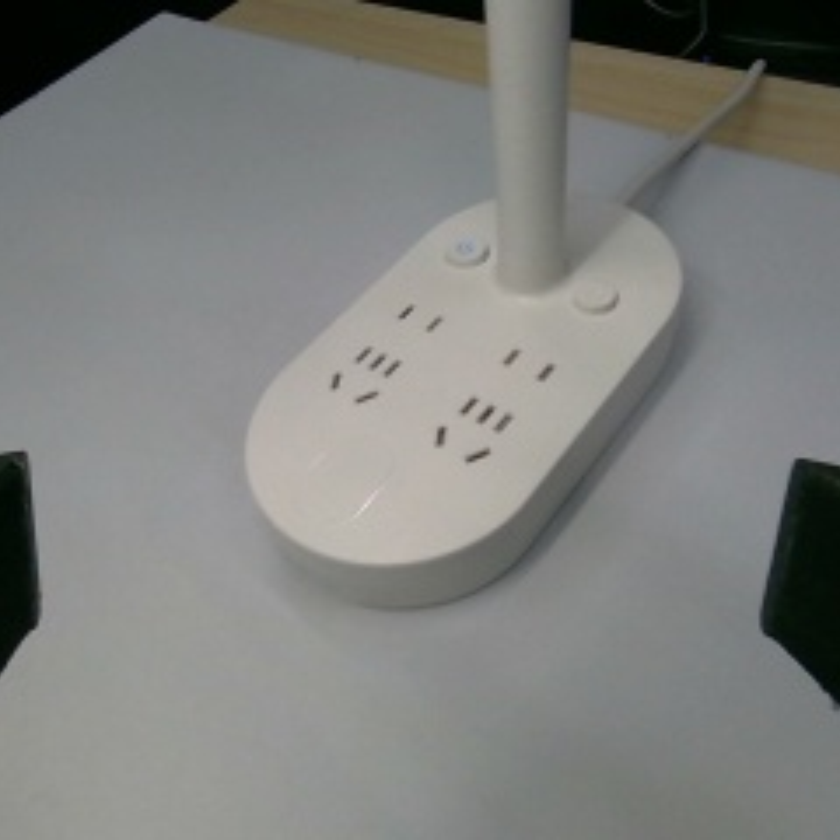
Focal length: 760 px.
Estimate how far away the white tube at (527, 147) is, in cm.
21.7
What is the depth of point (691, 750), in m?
0.192
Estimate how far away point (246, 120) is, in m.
0.445
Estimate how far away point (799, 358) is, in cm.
25.8
